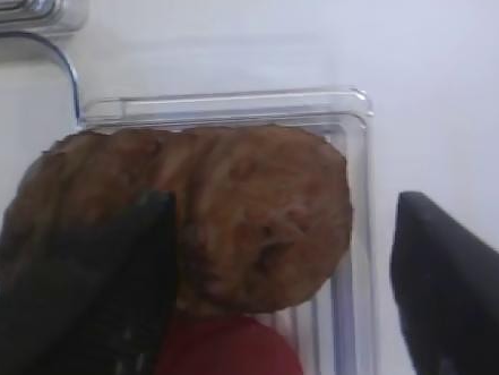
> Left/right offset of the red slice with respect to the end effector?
3 centimeters to the left
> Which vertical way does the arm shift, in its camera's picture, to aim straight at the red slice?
down
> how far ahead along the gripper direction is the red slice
10 centimeters
